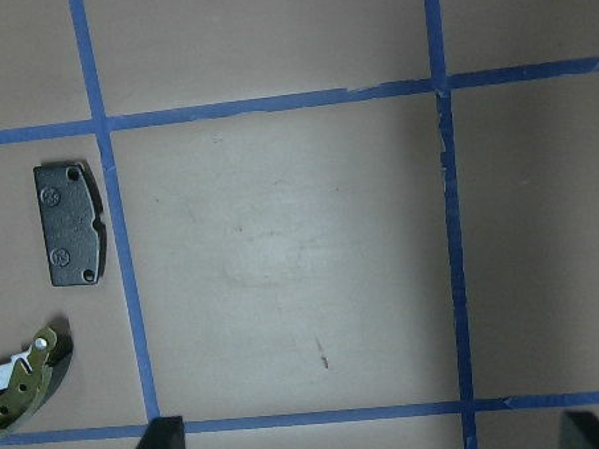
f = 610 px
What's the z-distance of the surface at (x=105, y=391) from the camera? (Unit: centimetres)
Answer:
48.9 centimetres
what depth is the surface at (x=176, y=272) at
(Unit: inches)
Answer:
18.1 inches
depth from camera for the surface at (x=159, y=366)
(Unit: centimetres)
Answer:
47.9 centimetres
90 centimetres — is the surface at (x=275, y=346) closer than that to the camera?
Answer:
Yes
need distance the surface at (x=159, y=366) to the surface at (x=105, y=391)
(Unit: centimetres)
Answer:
5.0 centimetres
